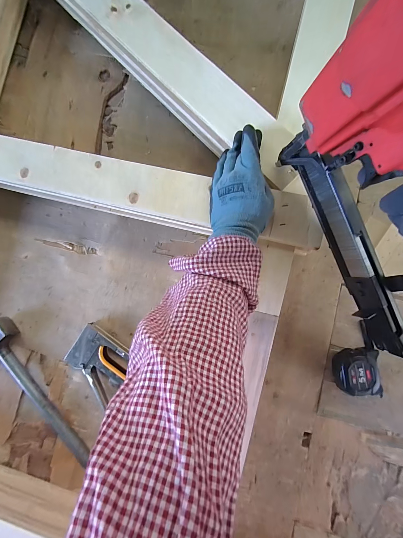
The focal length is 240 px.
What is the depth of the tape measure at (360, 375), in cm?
38.6
